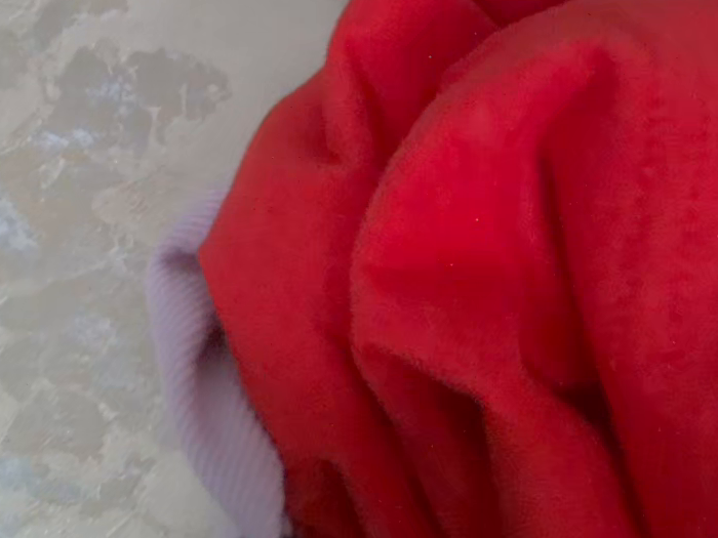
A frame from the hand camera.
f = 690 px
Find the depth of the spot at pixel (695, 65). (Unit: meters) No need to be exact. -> 0.13
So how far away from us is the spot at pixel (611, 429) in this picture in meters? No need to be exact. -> 0.13
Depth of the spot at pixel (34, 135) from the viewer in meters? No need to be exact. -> 0.22
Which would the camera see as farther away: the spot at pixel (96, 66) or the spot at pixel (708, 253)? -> spot at pixel (96, 66)
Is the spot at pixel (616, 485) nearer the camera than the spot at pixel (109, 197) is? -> yep
